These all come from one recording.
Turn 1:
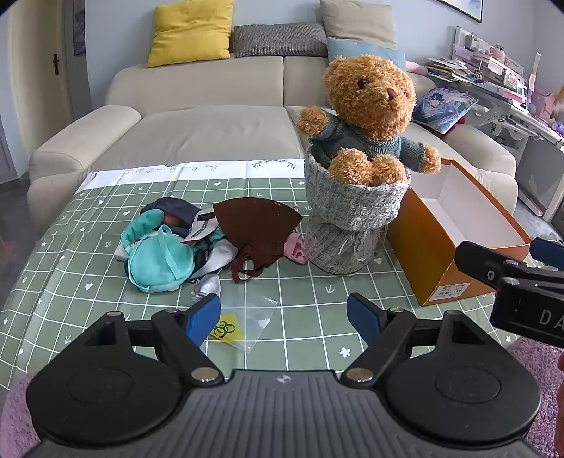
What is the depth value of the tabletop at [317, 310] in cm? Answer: 33.2 cm
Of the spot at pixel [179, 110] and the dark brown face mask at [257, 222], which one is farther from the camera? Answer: the spot at pixel [179, 110]
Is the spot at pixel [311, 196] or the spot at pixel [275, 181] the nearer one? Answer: the spot at pixel [311, 196]
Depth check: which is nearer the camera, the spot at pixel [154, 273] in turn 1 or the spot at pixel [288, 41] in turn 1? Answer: the spot at pixel [154, 273] in turn 1
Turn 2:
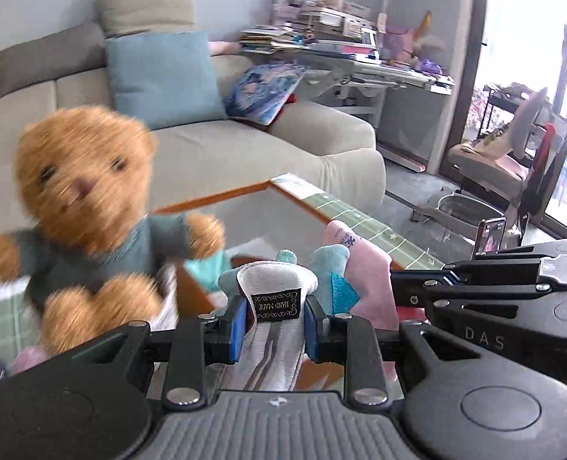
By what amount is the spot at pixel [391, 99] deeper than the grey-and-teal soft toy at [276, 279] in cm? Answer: 196.7 cm
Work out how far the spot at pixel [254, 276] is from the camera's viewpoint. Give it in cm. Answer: 14.7 cm
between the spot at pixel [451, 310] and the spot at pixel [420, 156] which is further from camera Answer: the spot at pixel [420, 156]
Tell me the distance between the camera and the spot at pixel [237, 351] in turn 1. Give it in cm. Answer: 28.2 cm
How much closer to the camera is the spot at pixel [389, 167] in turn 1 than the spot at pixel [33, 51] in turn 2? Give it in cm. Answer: 50.5 cm
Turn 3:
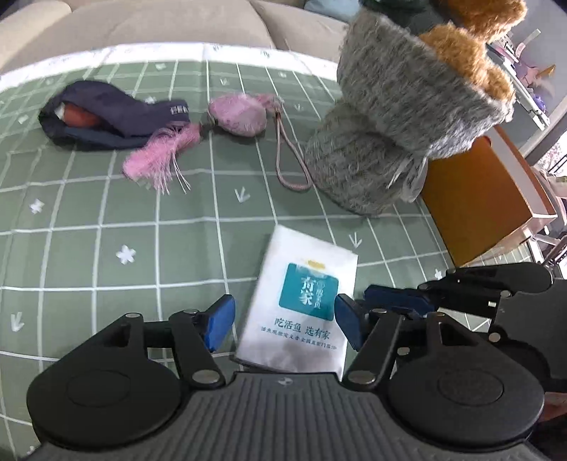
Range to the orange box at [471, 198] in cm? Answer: 23.2 cm
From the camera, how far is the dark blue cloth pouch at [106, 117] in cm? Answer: 17.7 cm
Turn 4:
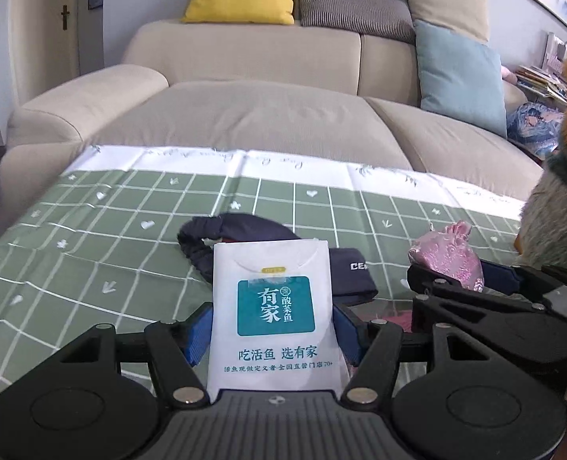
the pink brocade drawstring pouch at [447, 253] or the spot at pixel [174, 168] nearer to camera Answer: the pink brocade drawstring pouch at [447, 253]
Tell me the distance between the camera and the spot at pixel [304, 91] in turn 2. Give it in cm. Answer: 153.6 cm
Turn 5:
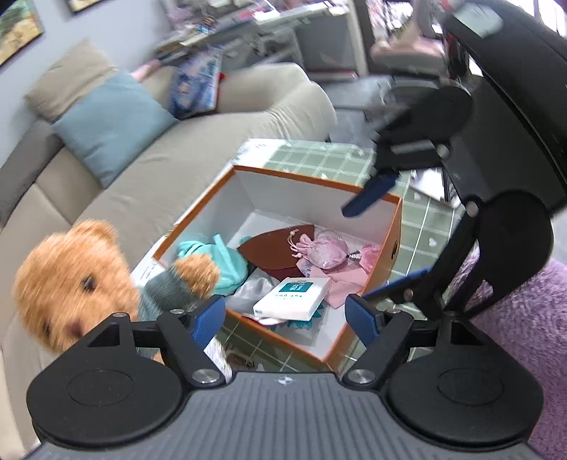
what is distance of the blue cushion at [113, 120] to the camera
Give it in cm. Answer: 83.3 cm
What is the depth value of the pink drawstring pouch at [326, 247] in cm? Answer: 36.7 cm
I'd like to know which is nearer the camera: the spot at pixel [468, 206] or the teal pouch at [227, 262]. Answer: the spot at pixel [468, 206]
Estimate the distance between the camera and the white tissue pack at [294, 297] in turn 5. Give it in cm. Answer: 29.8 cm
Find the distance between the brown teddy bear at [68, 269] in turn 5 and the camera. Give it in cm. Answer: 13.1 cm
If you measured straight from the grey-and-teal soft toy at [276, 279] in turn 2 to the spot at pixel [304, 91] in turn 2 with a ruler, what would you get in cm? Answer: 158.0 cm
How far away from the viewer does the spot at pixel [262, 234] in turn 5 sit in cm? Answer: 43.6 cm
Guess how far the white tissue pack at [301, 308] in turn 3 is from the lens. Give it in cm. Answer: 15.8 cm
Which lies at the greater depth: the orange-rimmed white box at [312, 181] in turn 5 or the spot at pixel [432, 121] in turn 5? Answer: the orange-rimmed white box at [312, 181] in turn 5
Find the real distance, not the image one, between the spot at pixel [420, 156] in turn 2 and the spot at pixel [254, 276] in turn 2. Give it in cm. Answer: 229.7 cm
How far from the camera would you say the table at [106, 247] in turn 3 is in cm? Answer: 15.6 cm
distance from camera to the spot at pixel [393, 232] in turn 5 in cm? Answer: 29.4 cm
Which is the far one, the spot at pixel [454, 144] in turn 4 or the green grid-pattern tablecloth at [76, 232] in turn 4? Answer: the spot at pixel [454, 144] in turn 4
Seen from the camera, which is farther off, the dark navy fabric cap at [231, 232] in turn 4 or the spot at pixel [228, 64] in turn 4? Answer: the spot at pixel [228, 64] in turn 4
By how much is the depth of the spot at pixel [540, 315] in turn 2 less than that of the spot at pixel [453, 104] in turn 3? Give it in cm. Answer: 3.3 cm
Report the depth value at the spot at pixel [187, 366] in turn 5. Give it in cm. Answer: 6.3 cm
